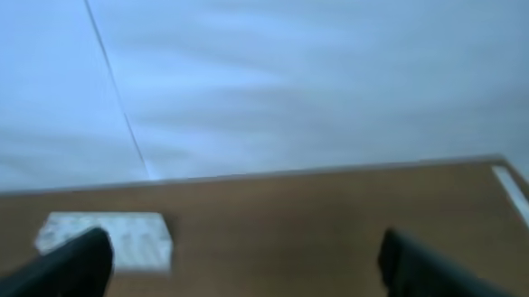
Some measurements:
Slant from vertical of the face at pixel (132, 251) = 12°
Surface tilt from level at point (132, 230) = 19°
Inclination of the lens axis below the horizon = 45°
